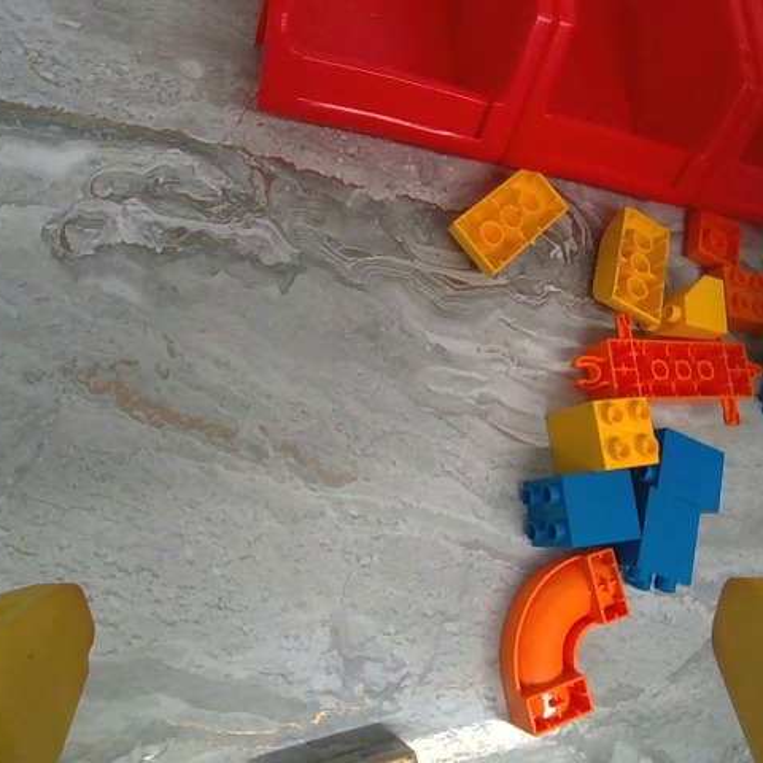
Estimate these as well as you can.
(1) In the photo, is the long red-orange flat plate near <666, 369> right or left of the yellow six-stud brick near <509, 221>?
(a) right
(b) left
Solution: (a)
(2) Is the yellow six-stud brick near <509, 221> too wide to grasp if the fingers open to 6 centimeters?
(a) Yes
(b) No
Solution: (b)
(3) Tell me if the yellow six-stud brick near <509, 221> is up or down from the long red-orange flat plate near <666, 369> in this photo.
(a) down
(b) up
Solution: (b)
